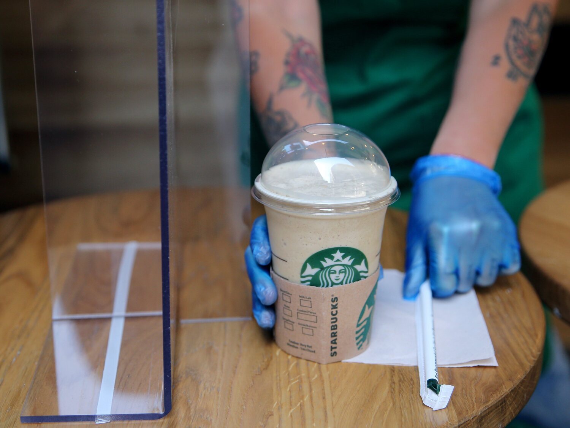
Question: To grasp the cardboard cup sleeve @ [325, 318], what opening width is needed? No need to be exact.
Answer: 0.07 metres

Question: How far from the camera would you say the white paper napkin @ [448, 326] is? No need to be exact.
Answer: I'd say 0.59 metres.

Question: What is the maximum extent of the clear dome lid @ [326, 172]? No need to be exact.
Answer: Roughly 0.09 metres.

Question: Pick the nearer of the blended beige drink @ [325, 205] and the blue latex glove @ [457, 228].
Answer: Going with the blended beige drink.

